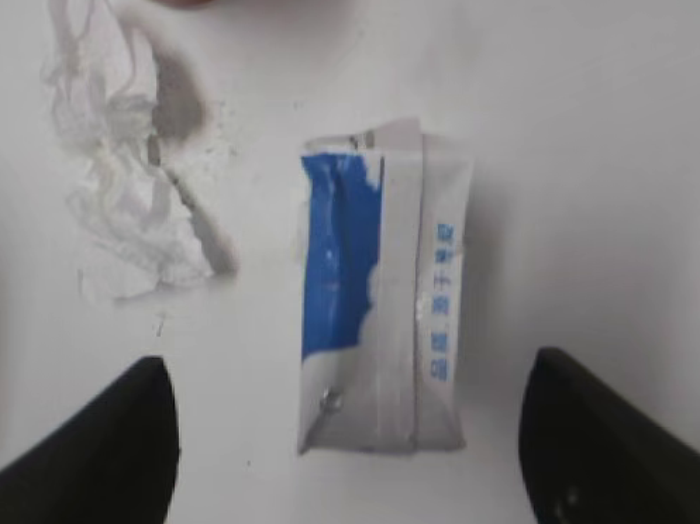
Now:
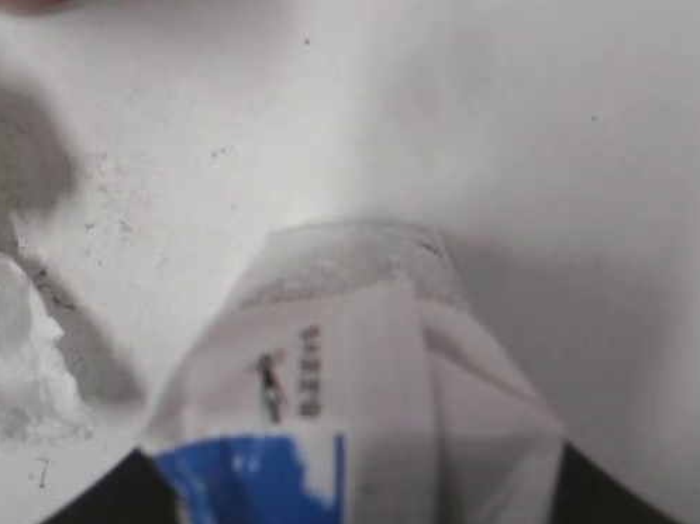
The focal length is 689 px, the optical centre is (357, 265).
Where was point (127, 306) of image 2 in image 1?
[229, 207]
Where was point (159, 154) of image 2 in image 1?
[259, 103]
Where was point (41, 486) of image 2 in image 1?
[158, 335]
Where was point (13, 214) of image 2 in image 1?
[159, 140]
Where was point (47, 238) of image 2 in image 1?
[180, 158]
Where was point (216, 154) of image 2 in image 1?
[296, 105]
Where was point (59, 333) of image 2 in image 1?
[189, 215]
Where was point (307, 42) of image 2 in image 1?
[362, 33]
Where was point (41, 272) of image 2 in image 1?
[175, 180]
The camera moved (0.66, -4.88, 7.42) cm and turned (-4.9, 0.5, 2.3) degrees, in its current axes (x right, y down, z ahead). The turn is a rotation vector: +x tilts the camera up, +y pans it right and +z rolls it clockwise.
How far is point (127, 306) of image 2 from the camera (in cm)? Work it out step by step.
Match in image 1: (229, 207)
Lens distortion: small
Corrected for the turn = (229, 207) rotated by (4.9, -0.5, -2.3) degrees = (218, 152)
Shift in y = 152 − 306 = -154 px
Pixels from centre = 152 − 265 = -113 px
Depth = (focal length × move down − pixels from centre × move ahead) / shift = (689 × (-4.88) − (-113) × 7.42) / (-154) = (-3362.32 − (-838.46)) / (-154) = -2523.86 / (-154) = 16.4 cm
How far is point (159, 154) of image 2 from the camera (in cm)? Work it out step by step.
Match in image 1: (259, 103)
Lens distortion: small
Corrected for the turn = (259, 103) rotated by (4.9, -0.5, -2.3) degrees = (243, 43)
Shift in y = 43 − 154 = -111 px
Pixels from centre = 43 − 265 = -222 px
Depth = (focal length × move down − pixels from centre × move ahead) / shift = (689 × (-4.88) − (-222) × 7.42) / (-111) = (-3362.32 − (-1647.24)) / (-111) = -1715.08 / (-111) = 15.5 cm
